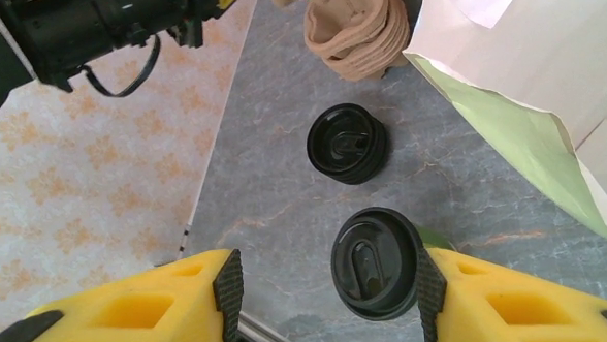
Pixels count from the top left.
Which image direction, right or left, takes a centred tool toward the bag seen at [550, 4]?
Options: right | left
right
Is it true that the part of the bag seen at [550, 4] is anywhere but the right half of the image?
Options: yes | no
no
